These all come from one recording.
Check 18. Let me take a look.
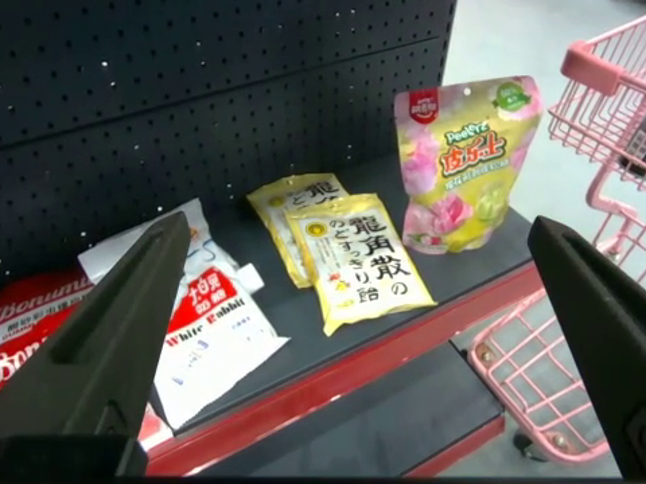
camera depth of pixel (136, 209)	57 centimeters.
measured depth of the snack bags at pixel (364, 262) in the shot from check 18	52 centimeters.
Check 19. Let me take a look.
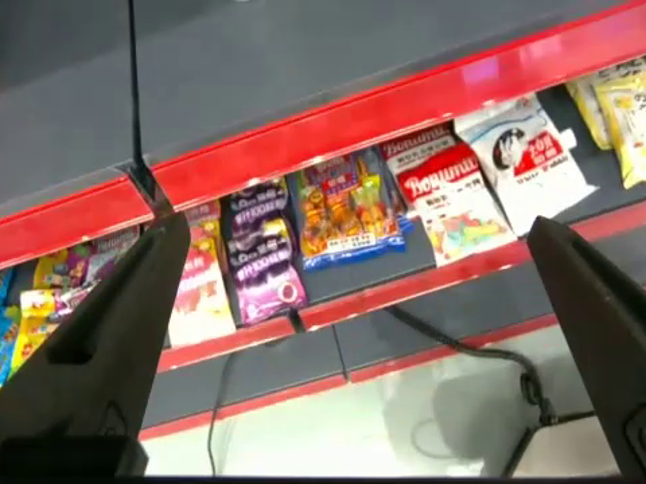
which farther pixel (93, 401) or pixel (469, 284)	Pixel (469, 284).
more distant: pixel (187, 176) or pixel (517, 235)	Pixel (517, 235).
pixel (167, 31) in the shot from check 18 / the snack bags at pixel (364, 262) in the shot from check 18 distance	33 centimeters.
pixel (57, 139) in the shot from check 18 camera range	47 centimeters.
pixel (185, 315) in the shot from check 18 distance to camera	45 centimeters.
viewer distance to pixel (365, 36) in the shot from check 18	58 centimeters.
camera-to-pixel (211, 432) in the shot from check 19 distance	106 centimeters.
